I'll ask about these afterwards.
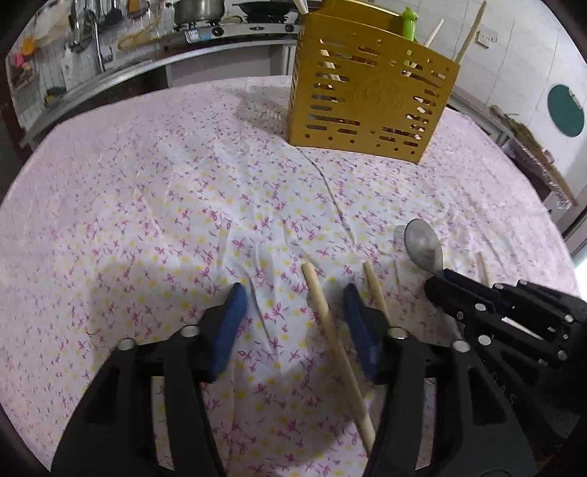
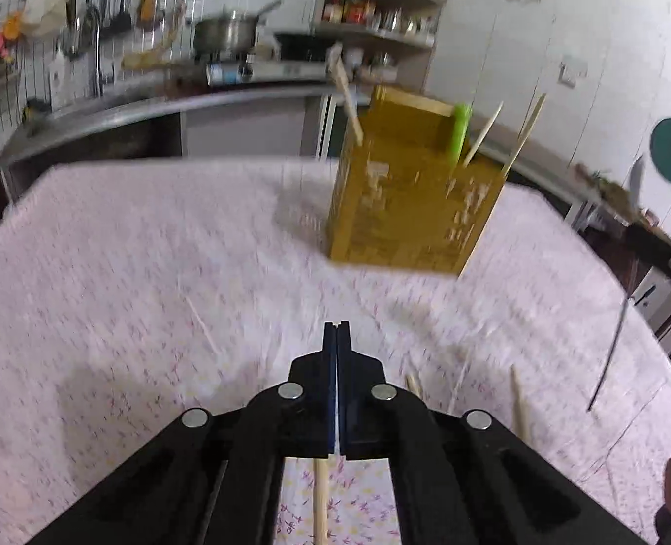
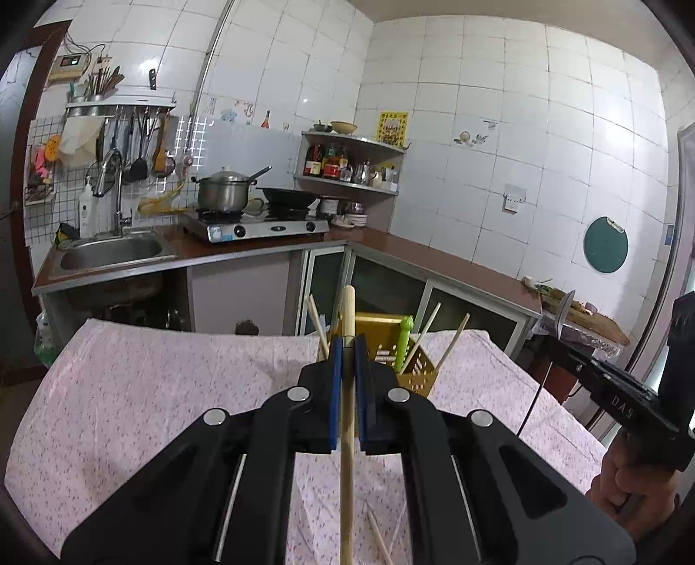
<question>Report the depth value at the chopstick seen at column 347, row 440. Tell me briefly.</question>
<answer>Roughly 4.1 inches.</answer>
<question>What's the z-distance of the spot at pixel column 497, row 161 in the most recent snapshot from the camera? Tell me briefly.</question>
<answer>The depth is 55.4 inches.</answer>
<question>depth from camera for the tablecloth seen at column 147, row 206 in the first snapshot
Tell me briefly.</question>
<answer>Its depth is about 5.6 inches.</answer>
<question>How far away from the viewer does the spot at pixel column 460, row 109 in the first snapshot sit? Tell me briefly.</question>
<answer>Its depth is about 27.4 inches.</answer>
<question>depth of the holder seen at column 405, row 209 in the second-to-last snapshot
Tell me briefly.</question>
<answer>It's roughly 10.6 inches from the lens.</answer>
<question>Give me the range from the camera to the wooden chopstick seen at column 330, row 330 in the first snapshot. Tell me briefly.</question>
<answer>Somewhere near 4.3 inches.</answer>
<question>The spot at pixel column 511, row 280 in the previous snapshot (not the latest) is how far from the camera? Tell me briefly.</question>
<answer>Close to 13.2 inches.</answer>
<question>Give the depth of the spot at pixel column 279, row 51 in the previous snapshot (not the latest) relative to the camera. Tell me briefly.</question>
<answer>Close to 43.3 inches.</answer>
